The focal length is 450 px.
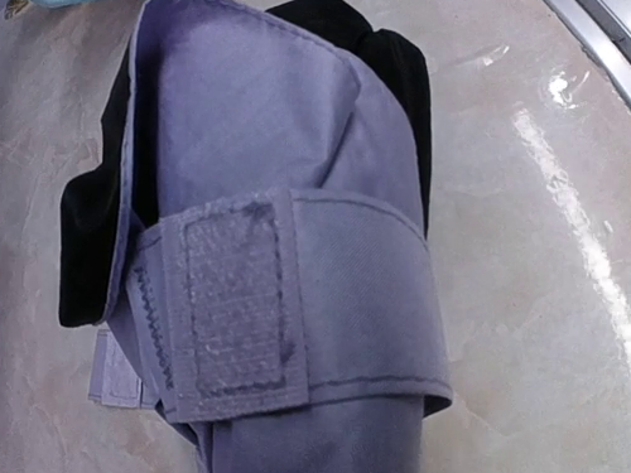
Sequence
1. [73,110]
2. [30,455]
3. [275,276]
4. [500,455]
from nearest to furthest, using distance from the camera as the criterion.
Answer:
[275,276] → [500,455] → [30,455] → [73,110]

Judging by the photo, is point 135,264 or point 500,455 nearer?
point 135,264

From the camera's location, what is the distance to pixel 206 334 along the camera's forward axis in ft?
0.202

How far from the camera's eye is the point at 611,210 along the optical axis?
0.359 feet

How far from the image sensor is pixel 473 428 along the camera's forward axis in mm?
108

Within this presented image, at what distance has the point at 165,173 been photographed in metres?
0.071

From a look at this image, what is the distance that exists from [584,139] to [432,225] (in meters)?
0.056

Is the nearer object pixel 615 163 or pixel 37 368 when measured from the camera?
pixel 615 163

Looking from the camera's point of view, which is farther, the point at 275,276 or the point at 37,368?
the point at 37,368

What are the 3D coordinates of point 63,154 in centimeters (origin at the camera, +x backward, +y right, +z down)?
(-22.0, -14.1, -4.6)

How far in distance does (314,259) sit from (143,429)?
0.418 ft

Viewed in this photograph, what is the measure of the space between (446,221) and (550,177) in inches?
1.38

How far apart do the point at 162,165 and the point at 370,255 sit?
3.8 centimetres

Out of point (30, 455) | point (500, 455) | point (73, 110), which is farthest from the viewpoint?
point (73, 110)

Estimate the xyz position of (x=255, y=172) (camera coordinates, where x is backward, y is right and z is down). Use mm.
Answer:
(-67, -9, -10)

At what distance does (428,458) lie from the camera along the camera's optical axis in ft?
0.362

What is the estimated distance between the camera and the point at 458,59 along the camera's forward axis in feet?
0.468

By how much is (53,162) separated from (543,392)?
0.256 m

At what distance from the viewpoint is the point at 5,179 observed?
0.805 feet

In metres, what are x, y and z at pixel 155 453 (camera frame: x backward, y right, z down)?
(-0.143, -0.058, 0.080)

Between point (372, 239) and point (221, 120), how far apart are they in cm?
3.1

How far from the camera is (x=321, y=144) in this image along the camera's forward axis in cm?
6.7

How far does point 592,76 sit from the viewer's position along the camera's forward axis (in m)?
0.122
